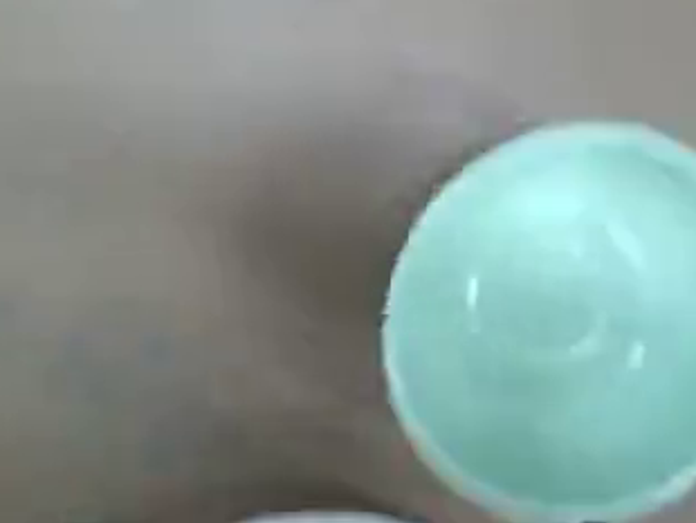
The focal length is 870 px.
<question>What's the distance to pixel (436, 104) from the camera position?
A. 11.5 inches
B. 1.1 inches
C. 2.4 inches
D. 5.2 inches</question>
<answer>A. 11.5 inches</answer>
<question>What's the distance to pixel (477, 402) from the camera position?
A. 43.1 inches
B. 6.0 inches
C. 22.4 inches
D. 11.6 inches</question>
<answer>D. 11.6 inches</answer>
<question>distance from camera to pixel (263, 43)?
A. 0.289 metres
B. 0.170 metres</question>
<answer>A. 0.289 metres</answer>
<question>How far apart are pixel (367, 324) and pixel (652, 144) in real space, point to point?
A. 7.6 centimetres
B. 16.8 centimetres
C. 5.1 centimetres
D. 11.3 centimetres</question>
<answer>D. 11.3 centimetres</answer>
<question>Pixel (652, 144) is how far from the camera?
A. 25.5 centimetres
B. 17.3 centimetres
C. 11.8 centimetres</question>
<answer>A. 25.5 centimetres</answer>
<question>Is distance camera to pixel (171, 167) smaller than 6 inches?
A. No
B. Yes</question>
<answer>A. No</answer>
